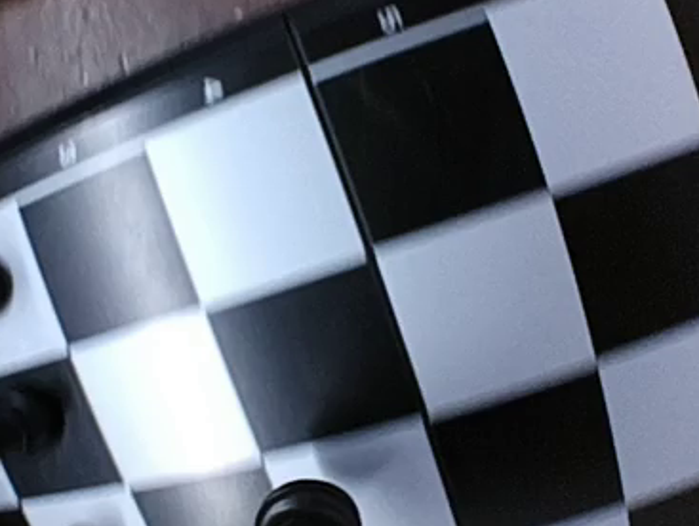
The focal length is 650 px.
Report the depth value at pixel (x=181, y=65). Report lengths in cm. about 10.9 centimeters
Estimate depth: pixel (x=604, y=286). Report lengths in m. about 0.107 meters
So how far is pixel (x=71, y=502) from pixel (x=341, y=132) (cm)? about 9.8 centimeters
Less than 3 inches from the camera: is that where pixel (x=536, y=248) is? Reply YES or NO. NO
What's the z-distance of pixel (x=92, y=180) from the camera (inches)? about 4.5 inches
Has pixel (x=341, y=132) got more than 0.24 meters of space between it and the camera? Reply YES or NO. NO
